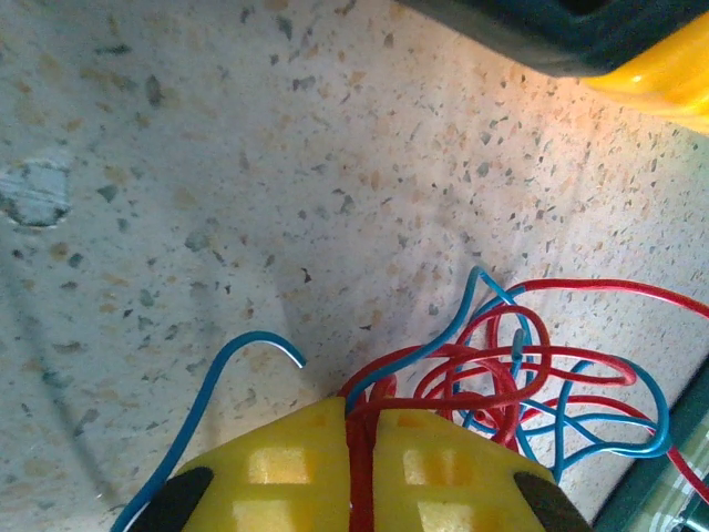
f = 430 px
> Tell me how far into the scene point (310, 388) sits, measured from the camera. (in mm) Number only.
93
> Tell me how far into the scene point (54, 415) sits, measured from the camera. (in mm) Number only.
65
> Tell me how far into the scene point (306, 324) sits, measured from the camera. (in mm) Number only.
86
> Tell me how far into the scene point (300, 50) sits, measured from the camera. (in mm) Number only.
66
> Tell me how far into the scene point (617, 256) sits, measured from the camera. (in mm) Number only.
152
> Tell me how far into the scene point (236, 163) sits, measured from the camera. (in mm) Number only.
67
